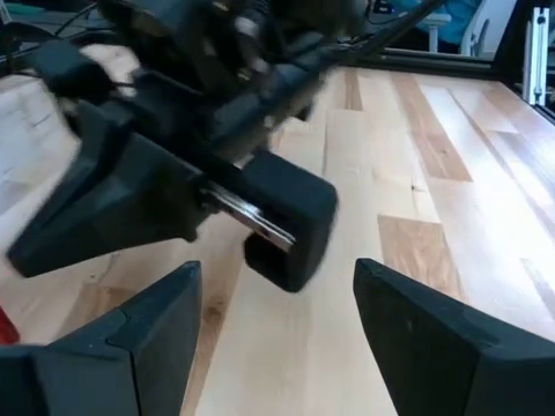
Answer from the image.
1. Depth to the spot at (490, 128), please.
45.9 cm
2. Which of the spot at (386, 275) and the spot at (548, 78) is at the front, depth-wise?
The spot at (386, 275)
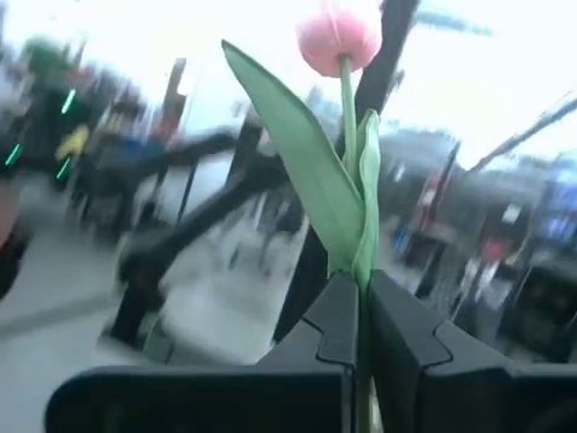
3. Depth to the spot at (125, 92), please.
368.5 cm
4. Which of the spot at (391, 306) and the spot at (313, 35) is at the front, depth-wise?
The spot at (391, 306)
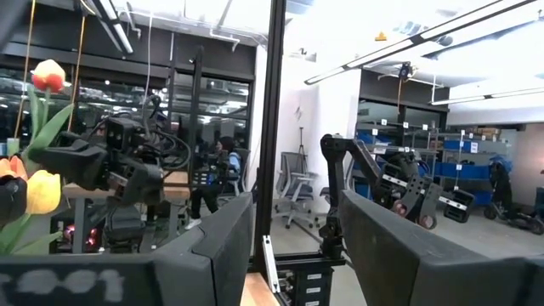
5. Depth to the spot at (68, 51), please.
372.9 cm
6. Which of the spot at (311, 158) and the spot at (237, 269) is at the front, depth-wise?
The spot at (237, 269)
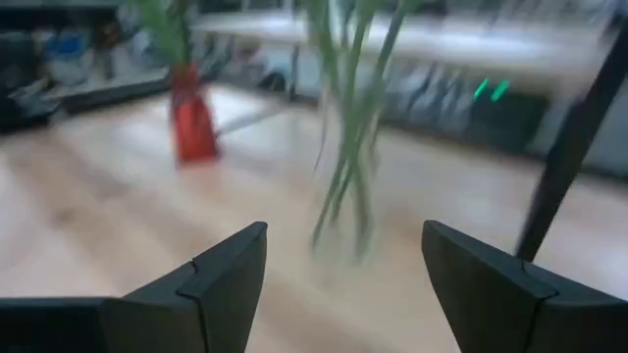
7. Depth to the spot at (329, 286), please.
23.1 cm
